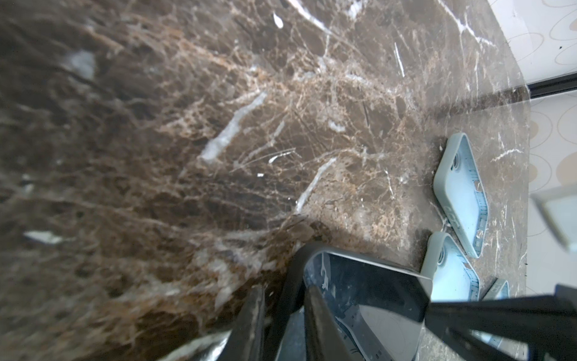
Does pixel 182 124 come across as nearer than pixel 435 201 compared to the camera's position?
Yes

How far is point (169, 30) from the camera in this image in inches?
3.02

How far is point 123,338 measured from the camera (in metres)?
0.070

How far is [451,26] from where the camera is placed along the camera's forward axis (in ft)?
0.773

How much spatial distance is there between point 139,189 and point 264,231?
0.177 feet

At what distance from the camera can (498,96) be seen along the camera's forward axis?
358 mm

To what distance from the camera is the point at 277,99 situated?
10.5 centimetres

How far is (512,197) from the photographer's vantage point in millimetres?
424

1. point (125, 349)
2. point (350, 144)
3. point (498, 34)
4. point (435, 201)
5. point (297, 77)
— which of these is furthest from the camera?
point (498, 34)

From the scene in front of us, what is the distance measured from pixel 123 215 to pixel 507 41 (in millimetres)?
620

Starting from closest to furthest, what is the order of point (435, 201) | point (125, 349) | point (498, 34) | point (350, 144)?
point (125, 349) → point (350, 144) → point (435, 201) → point (498, 34)

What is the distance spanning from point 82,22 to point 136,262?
2.94 inches

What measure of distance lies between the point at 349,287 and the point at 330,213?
0.045 m

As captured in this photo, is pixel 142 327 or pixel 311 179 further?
pixel 311 179

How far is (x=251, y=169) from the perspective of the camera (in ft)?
0.317

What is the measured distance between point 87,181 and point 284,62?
0.309 ft

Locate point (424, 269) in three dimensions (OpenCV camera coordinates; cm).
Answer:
(12.4, 7.6, 19.1)

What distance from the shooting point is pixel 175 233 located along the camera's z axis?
7.8 centimetres

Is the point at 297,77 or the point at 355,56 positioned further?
the point at 355,56

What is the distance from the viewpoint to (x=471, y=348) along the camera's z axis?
15.3 cm

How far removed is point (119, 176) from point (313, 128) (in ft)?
0.299

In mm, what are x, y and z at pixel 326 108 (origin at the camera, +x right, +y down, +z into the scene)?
(23, -41, 125)

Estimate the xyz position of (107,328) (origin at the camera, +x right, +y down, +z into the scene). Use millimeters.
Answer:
(-60, 46, 67)
